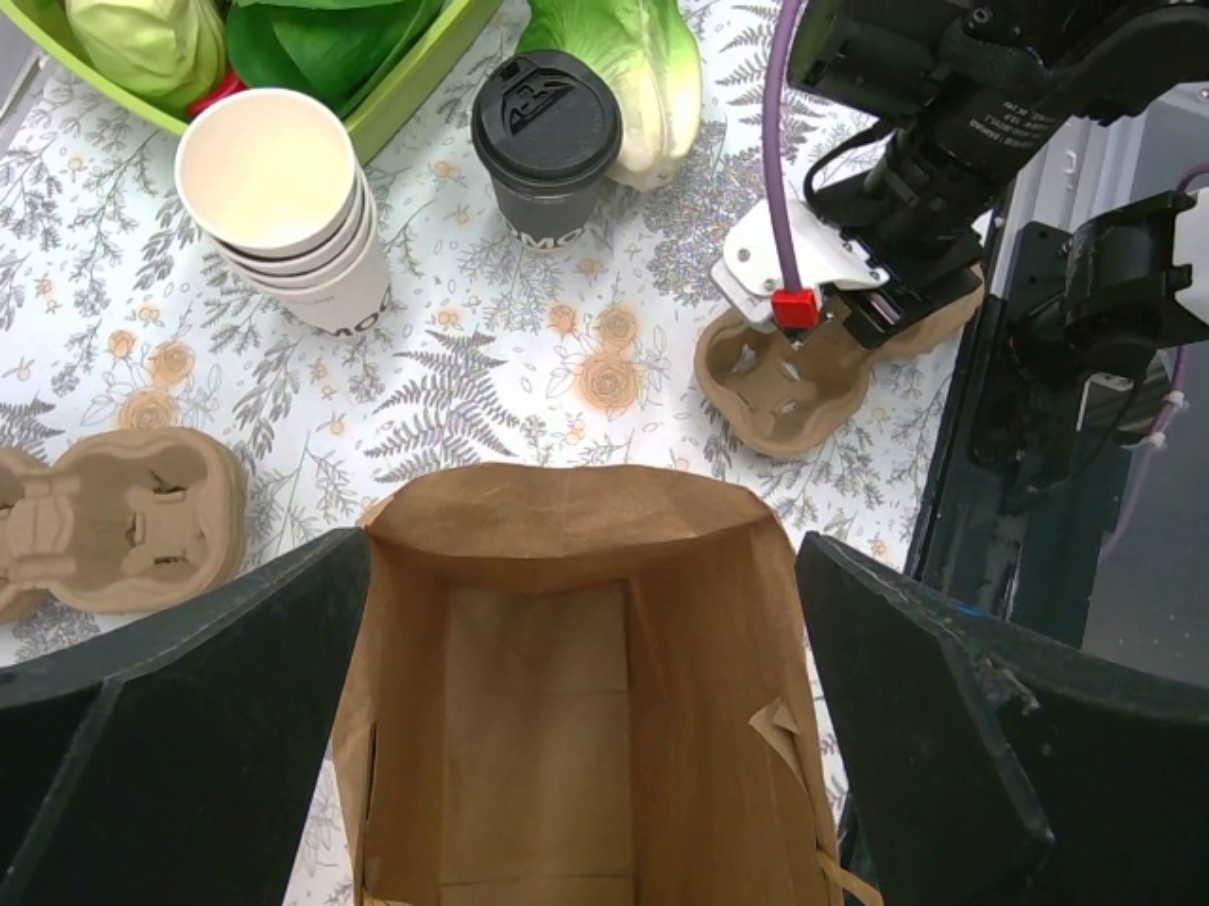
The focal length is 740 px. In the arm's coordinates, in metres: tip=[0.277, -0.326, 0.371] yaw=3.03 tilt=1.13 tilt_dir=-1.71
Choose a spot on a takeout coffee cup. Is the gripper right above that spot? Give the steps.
Takeout coffee cup: pixel (267, 161)
Spot straight below the gripper: (551, 617)
Error right in the image ~ -0.150 m
Error up in the image ~ 0.216 m
Image right, in the arm's axes = (cos(yaw), sin(yaw)) = (cos(3.03), sin(3.03)) = (-0.994, 0.111)
Image up, in the arm's axes = (-sin(yaw), cos(yaw)) = (-0.111, -0.994)
Move = error right * image right + error up * image up = -0.150 * (-0.994, 0.111) + 0.216 * (-0.111, -0.994) = (0.125, -0.231) m
Goal = tip + move = (0.277, -0.326) + (0.125, -0.231) = (0.402, -0.557) m
Distance to move = sqrt(0.125**2 + (-0.231)**2) = 0.263 m
Lined up (within 0.02 m)? 0.263 >= 0.02, so no
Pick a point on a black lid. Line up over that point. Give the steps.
Black lid: pixel (548, 117)
Spot straight below the gripper: (551, 617)
Error right in the image ~ -0.009 m
Error up in the image ~ 0.280 m
Image right, in the arm's axes = (cos(yaw), sin(yaw)) = (cos(3.03), sin(3.03)) = (-0.994, 0.111)
Image up, in the arm's axes = (-sin(yaw), cos(yaw)) = (-0.111, -0.994)
Move = error right * image right + error up * image up = -0.009 * (-0.994, 0.111) + 0.280 * (-0.111, -0.994) = (-0.022, -0.279) m
Goal = tip + move = (0.277, -0.326) + (-0.022, -0.279) = (0.255, -0.605) m
Distance to move = sqrt((-0.022)**2 + (-0.279)**2) = 0.280 m
Lined up before the move (within 0.02 m)? 0.280 >= 0.02, so no
